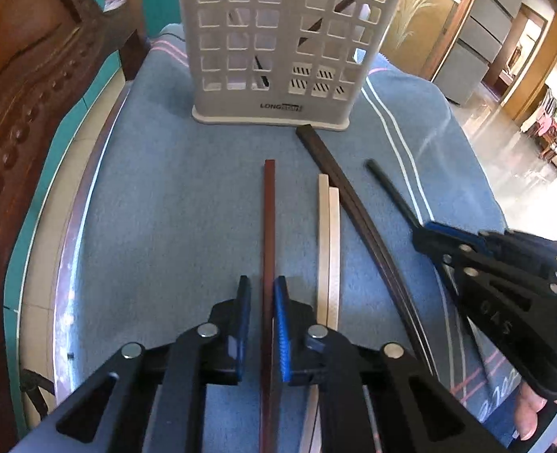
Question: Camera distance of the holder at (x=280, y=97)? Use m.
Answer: 0.167 m

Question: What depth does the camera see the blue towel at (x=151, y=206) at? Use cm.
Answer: 13.2 cm

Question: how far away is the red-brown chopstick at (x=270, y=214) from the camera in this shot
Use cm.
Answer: 14.7 cm

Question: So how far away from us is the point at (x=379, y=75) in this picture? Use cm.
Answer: 23.7 cm

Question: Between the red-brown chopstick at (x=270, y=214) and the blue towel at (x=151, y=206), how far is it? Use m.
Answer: 0.071 m

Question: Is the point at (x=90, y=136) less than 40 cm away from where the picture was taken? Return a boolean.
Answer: false

